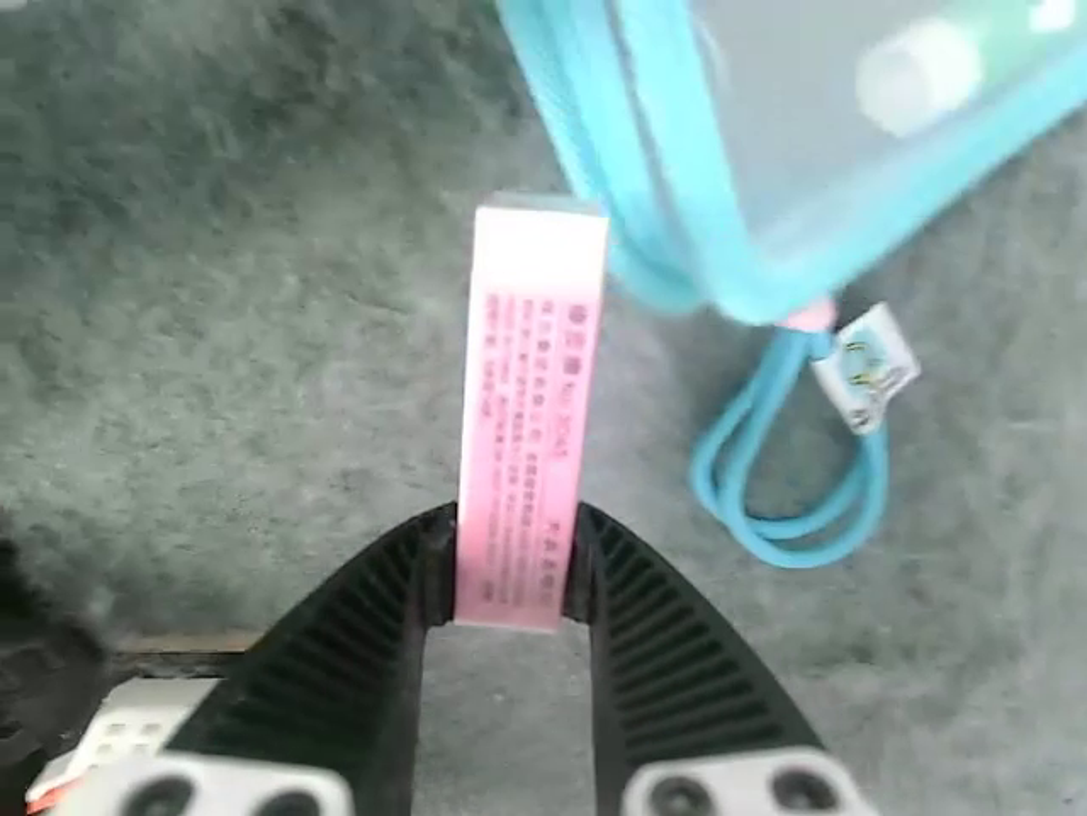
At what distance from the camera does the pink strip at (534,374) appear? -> It's 11.0 cm away.
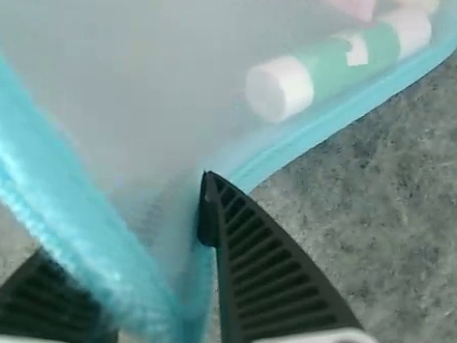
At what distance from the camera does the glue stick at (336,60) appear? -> It's 17.6 cm away.
